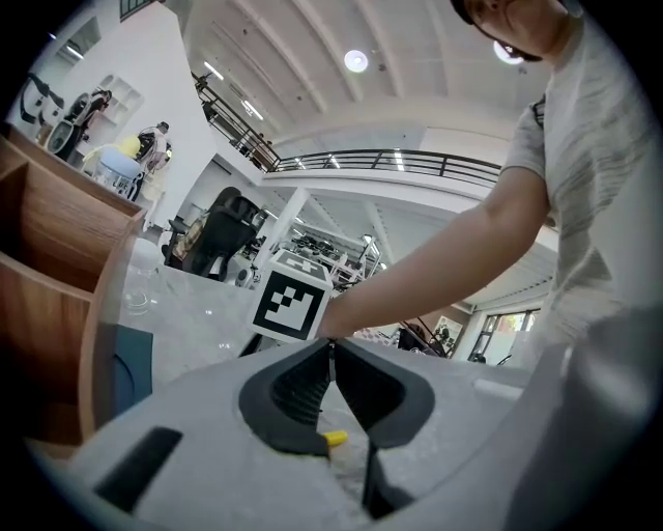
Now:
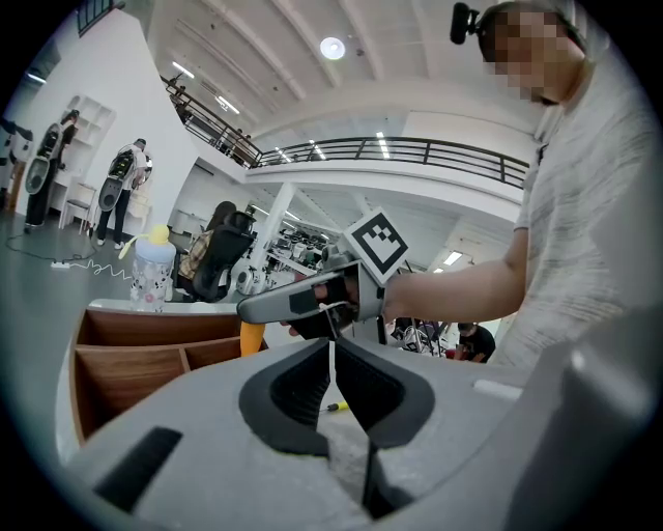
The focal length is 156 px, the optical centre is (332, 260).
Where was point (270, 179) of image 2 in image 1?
[285, 184]
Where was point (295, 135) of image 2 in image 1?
[314, 145]
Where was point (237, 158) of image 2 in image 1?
[256, 161]
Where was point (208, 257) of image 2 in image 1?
[202, 240]
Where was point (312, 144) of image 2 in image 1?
[329, 154]
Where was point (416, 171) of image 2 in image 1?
[430, 182]
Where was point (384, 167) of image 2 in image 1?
[398, 177]
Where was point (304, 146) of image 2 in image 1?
[321, 155]
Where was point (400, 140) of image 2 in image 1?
[416, 154]
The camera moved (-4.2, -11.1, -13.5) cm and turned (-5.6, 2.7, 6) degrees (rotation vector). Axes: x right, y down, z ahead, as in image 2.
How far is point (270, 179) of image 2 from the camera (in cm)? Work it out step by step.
Same point in image 1: (285, 184)
Lens distortion: too large to triangulate
Estimated depth ≈ 371.4 cm
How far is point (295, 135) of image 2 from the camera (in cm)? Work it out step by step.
Same point in image 1: (314, 145)
Lens distortion: too large to triangulate
Estimated depth ≈ 387.2 cm
